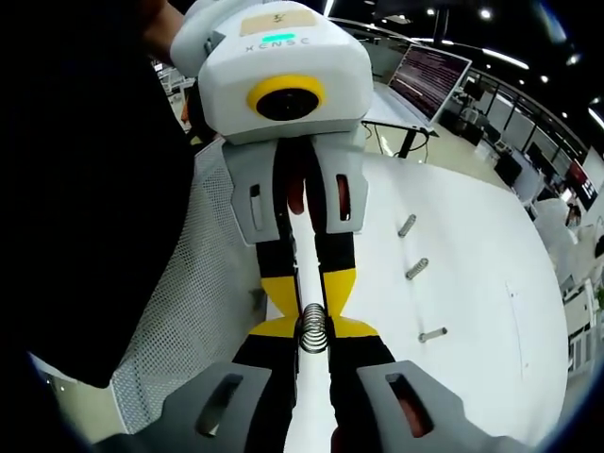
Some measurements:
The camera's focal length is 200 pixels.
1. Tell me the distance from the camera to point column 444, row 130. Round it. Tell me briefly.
334 centimetres or so.
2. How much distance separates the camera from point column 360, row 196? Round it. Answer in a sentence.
The camera is 11 centimetres from point column 360, row 196.
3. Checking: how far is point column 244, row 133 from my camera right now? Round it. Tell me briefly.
8 centimetres, roughly.
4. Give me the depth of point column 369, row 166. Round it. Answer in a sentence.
It's 51 centimetres away.
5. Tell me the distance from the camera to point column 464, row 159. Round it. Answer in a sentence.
It's 256 centimetres away.
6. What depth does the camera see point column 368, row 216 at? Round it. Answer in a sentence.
Its depth is about 39 centimetres.
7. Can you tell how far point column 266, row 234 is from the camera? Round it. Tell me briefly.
Estimated at 11 centimetres.
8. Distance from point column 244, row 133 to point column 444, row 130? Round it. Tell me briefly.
Just about 499 centimetres.
